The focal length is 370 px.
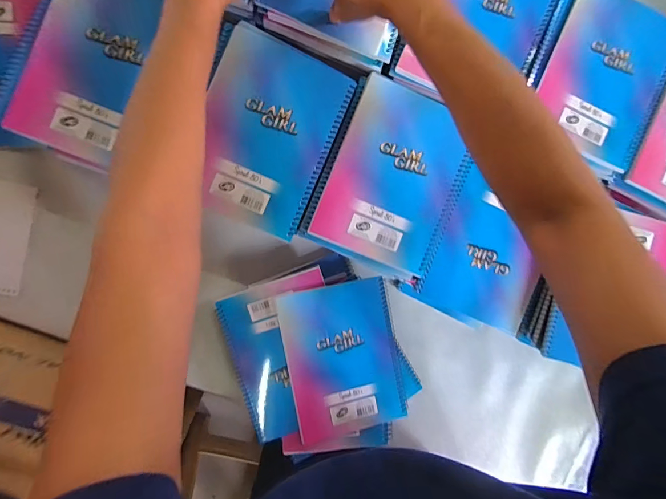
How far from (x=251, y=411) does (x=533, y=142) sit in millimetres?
445

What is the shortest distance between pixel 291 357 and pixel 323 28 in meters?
0.404

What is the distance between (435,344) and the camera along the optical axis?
1.858 feet

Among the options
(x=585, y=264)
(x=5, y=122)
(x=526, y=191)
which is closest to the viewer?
(x=585, y=264)

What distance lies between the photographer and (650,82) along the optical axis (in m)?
0.464

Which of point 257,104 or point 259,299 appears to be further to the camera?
point 259,299

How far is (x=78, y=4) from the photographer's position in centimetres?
36.4

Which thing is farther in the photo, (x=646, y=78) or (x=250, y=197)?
(x=646, y=78)

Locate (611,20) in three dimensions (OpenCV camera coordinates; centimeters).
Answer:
(34.6, -28.6, 46.2)

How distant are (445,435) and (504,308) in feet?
0.750

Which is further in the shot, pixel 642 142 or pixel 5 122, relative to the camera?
pixel 642 142

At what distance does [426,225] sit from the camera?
44.0 cm

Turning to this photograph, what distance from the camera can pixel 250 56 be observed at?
392mm

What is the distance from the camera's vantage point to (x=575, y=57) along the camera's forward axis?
0.458 metres

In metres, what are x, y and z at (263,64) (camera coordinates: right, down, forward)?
(-0.077, -0.203, 0.394)

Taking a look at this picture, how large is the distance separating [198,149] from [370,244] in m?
0.224

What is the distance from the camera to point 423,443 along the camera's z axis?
55.6 centimetres

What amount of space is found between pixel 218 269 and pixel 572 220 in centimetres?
41.5

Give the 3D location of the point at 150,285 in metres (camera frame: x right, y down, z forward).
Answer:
(-0.107, 0.021, 0.211)

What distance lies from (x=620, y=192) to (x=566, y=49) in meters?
0.195

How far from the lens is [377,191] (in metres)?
0.429

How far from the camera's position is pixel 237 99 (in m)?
0.394

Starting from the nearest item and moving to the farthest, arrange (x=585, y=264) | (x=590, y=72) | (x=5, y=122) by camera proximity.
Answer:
1. (x=585, y=264)
2. (x=5, y=122)
3. (x=590, y=72)
